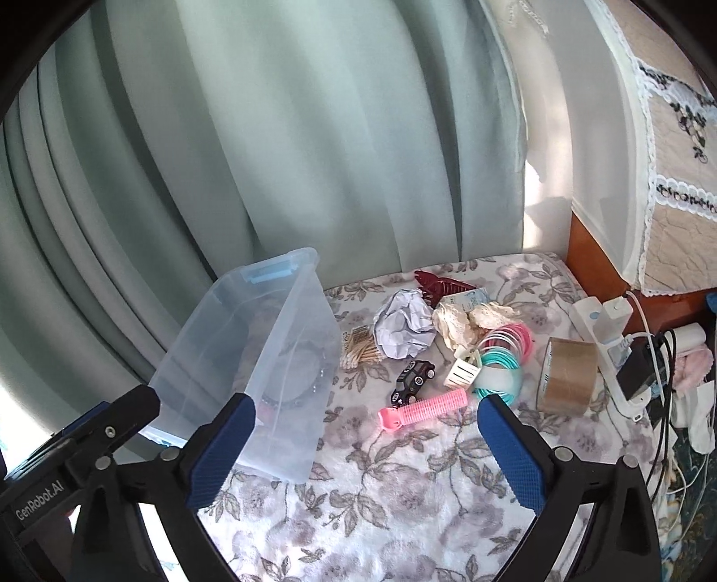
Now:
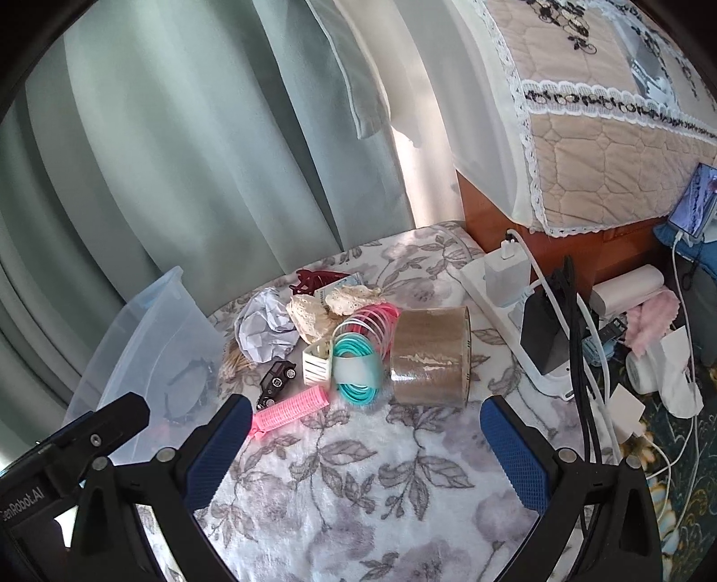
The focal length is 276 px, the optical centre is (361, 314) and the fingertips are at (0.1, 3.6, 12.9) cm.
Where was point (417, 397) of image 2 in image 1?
[556, 408]
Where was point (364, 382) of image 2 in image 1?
[508, 390]
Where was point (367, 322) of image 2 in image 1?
[512, 339]
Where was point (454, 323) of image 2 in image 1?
[590, 355]
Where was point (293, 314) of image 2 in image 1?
[445, 321]
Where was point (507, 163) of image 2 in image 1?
[630, 233]
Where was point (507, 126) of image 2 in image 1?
[638, 206]
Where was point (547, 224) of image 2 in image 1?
[643, 285]
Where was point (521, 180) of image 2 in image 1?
[636, 249]
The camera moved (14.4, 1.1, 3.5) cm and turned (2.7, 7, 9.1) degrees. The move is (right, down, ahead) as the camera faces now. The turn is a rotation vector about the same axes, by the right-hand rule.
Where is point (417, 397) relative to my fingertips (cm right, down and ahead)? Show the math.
Match in image 1: (556, 408)
Lens distortion: too large to triangulate
Depth ≈ 21.2 cm
Right of the camera ≈ 4.5 cm
Down from the camera ≈ 6.7 cm
From the fingertips = (right, down, depth) - fingertips = (4.5, 6.7, 21.2) - (0.1, 3.6, 12.9) = (4.4, 3.1, 8.3) cm
Between the fingers? no
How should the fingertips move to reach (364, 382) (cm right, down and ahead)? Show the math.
Match in image 1: (508, 390)
Lens distortion: too large to triangulate
Depth ≈ 25.9 cm
Right of the camera = (x - centre x) * depth / focal length = (364 - 361) * 25.9 / 276 = 0.3 cm
Down from the camera = (y - centre y) * depth / focal length = (382 - 314) * 25.9 / 276 = 6.4 cm
From the fingertips = (right, down, depth) - fingertips = (0.3, 6.4, 25.9) - (0.1, 3.6, 12.9) = (0.2, 2.8, 13.0) cm
Between the fingers? no
